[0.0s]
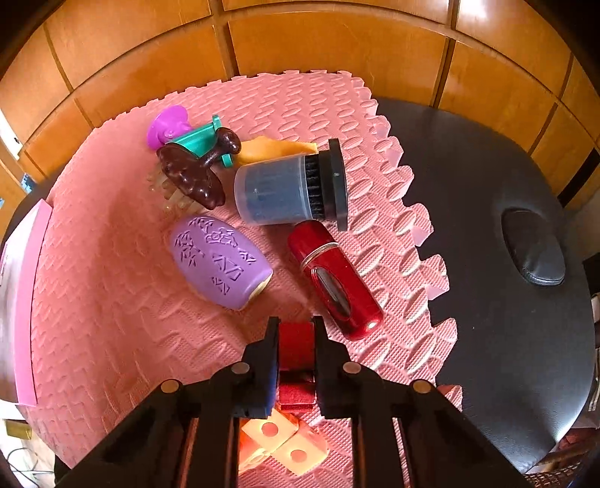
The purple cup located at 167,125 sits 0.18 metres from the camera.
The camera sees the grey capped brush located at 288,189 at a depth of 0.12 metres.
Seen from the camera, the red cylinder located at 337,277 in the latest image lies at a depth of 0.12 metres.
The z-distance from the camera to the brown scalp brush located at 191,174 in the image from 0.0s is 0.13 metres.
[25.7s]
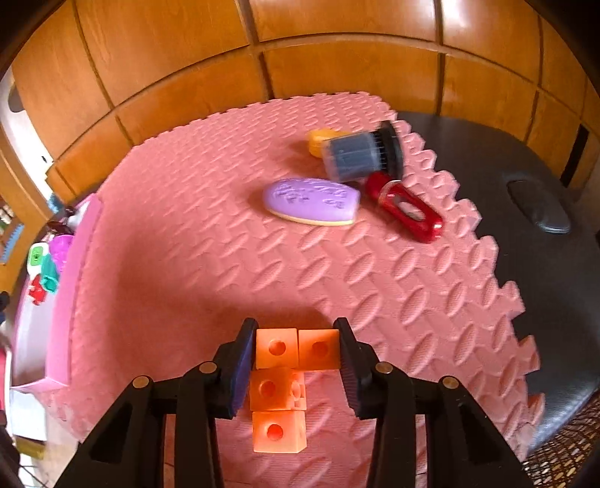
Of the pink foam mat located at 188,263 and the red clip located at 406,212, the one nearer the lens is the red clip.
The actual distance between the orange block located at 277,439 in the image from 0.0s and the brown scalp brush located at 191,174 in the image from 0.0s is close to 0.15 metres.
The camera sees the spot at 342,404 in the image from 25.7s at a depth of 0.10 metres.
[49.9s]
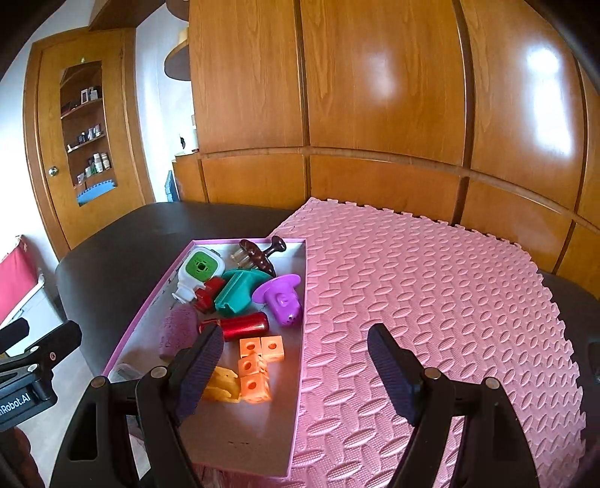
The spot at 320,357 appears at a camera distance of 0.21 metres.
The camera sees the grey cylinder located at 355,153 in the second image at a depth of 0.17 metres.
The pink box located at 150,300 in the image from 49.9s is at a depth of 0.24 metres.
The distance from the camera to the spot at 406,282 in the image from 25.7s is 0.14 metres.
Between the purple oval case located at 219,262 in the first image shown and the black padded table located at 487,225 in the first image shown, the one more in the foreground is the purple oval case.
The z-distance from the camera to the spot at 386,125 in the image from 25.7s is 0.16 metres.
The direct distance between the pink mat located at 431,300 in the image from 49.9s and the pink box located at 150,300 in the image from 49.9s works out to 0.36 metres.
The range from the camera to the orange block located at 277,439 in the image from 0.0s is 0.08 metres.
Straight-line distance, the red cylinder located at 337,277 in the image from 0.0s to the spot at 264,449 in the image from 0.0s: 0.09 metres.
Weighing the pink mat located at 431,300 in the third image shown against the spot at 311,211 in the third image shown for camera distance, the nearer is the pink mat located at 431,300 in the third image shown.
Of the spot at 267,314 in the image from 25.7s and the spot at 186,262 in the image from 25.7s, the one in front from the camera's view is the spot at 267,314 in the image from 25.7s.
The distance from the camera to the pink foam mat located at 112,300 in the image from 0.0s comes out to 0.14 metres.
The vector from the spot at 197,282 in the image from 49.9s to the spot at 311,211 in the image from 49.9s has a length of 0.31 metres.
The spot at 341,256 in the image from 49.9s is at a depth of 0.35 metres.
